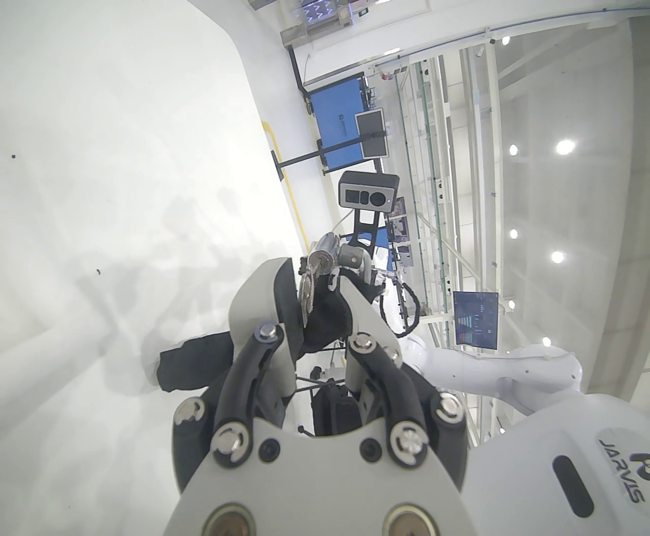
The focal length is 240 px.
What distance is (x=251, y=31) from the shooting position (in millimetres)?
2457

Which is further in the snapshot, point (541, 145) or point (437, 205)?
point (437, 205)

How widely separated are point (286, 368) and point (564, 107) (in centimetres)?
540.4

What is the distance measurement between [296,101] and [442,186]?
351.5cm

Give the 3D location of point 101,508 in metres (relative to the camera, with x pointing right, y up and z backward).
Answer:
(-0.162, -0.169, -0.155)

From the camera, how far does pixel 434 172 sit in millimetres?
5199

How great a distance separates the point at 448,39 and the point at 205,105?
461.7 cm

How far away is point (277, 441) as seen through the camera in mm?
63

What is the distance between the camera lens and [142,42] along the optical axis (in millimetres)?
262

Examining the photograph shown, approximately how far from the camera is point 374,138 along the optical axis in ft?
7.449

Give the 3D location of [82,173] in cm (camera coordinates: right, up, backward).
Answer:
(-20.0, 8.8, -18.9)

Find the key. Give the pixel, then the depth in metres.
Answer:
(305, 298), 0.128 metres

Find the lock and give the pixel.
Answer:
[325,253]

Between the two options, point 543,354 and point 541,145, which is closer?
point 543,354

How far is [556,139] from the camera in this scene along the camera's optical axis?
3441 millimetres

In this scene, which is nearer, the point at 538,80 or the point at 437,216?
the point at 538,80

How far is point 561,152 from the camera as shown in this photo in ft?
11.227

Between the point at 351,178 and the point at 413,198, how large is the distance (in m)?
5.887

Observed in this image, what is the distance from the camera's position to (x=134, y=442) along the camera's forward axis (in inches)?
7.57
